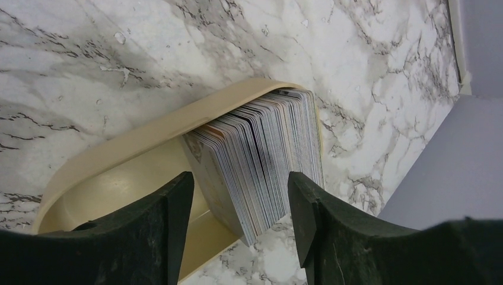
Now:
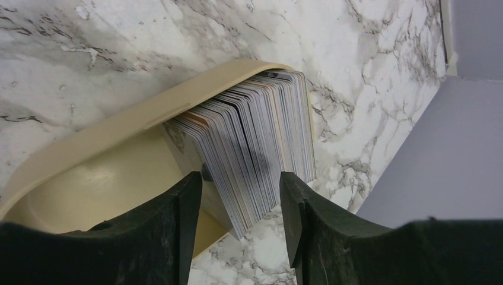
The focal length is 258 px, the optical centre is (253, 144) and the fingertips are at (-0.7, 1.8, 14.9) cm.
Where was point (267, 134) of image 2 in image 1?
[278, 147]
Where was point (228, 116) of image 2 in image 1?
[242, 129]
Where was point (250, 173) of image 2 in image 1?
[261, 181]
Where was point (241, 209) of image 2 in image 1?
[252, 216]
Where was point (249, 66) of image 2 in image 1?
[262, 85]
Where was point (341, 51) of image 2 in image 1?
[351, 71]
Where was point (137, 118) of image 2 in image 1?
[161, 129]
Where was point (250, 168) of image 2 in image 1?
[260, 177]
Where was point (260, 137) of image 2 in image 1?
[270, 149]
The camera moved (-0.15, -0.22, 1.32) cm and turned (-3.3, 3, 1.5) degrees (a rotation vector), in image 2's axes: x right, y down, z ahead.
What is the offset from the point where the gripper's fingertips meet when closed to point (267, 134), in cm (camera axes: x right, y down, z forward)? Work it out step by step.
Same point in image 1: (278, 147)
Lens distortion: small
Corrected for the turn = (278, 147) rotated by (3.3, -3, -1.5) degrees = (264, 132)
Parallax in x = 264 - 267 = -3 px, too small to triangulate
Estimated depth ≈ 14.9 cm
Right of the camera = (x - centre x) · depth / focal length = (267 - 253) · 14.9 / 258 = 0.8 cm
Down from the camera = (y - centre y) · depth / focal length = (134 - 144) · 14.9 / 258 = -0.6 cm
Offset = (right, down, depth) - fingertips = (0.8, -0.6, 14.9) - (-0.7, 1.8, 14.9) = (1.5, -2.4, 0.0) cm
Is that point where the fingertips would close? no
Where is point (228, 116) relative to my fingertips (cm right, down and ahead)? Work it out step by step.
Same point in image 1: (242, 129)
Lens distortion: small
Corrected for the turn = (242, 129) rotated by (3.3, -3, -1.5) degrees = (228, 114)
Parallax in y = 114 - 116 = -2 px, too small to triangulate
Estimated depth ≈ 12.9 cm
Right of the camera = (x - centre x) · depth / focal length = (228 - 253) · 12.9 / 258 = -1.2 cm
Down from the camera = (y - centre y) · depth / focal length = (116 - 144) · 12.9 / 258 = -1.4 cm
Offset = (right, down, depth) - fingertips = (-1.2, -1.4, 12.9) - (-0.7, 1.8, 14.9) = (-0.5, -3.2, -2.0) cm
Is that point where the fingertips would close? no
